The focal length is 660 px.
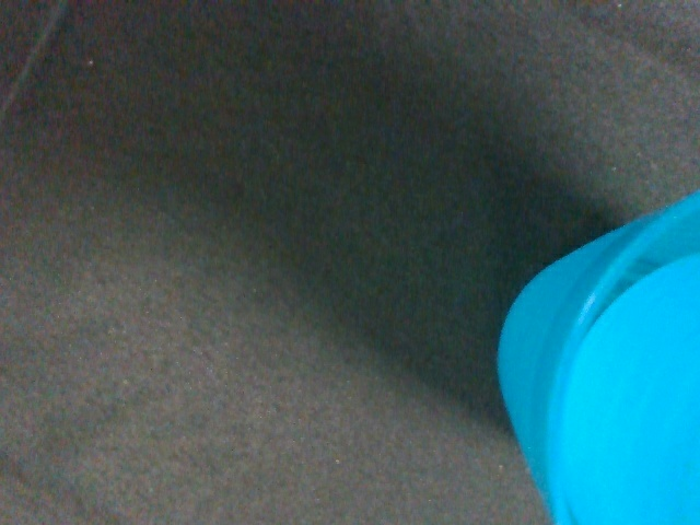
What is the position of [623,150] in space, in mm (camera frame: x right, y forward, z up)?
(69, 169, 29)

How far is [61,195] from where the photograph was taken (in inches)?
6.81

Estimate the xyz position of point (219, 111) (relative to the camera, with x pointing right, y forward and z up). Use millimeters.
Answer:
(-34, 172, 39)

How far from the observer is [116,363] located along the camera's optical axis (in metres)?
0.172

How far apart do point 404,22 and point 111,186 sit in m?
0.086

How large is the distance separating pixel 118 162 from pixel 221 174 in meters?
0.027

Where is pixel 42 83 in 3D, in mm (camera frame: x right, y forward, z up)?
(-80, 173, 46)

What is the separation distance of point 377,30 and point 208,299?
0.268 feet

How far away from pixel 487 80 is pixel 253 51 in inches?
2.38

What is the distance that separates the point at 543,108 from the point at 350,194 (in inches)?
2.10

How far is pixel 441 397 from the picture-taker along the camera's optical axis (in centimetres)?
17.0

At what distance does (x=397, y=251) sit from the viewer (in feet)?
0.560

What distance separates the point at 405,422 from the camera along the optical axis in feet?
0.559

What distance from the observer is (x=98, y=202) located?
6.80 inches

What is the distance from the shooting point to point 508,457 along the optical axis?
169 mm

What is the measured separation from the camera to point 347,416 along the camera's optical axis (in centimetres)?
17.1

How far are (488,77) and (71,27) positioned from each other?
10.8cm

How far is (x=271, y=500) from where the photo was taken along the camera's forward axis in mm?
171
